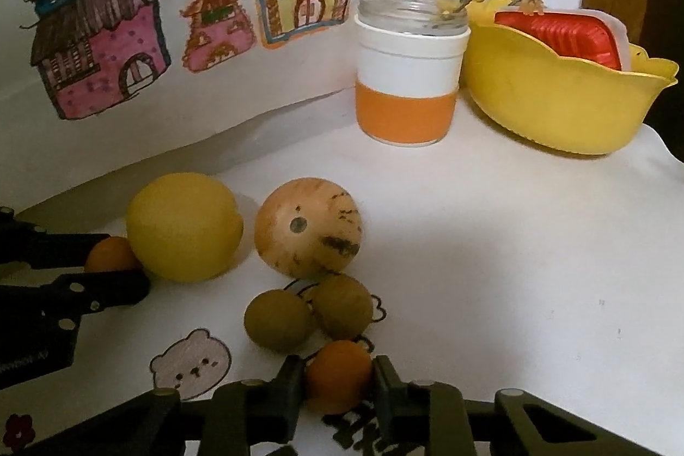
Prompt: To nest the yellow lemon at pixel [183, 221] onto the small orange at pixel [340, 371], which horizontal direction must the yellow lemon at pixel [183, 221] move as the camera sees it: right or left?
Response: Right.

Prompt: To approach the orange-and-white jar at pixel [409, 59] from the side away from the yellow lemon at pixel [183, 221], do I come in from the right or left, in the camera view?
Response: Right.

